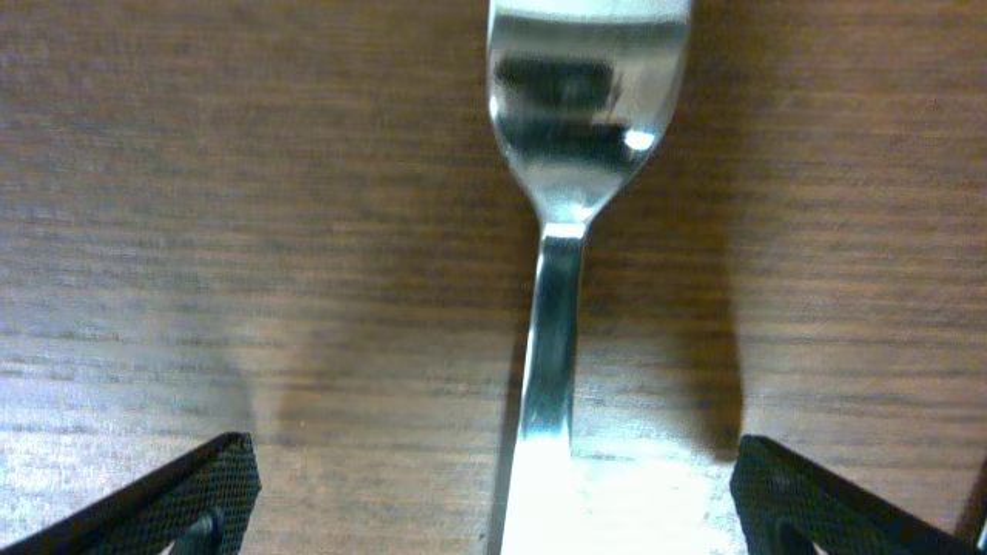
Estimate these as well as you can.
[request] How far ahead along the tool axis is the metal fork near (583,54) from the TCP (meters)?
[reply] The approach-axis offset between the TCP and the metal fork near (583,54) is 0.006 m.
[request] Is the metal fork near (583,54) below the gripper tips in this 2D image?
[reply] No.
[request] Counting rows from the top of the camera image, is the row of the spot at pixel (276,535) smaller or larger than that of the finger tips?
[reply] The row number is larger for the spot at pixel (276,535).
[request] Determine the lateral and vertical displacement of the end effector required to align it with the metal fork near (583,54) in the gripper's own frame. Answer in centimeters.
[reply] The sideways and vertical offset from the gripper's axis to the metal fork near (583,54) is 1.4 cm to the right and 7.0 cm up.
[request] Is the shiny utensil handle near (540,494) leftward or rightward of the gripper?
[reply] The shiny utensil handle near (540,494) is positioned to the gripper's right.
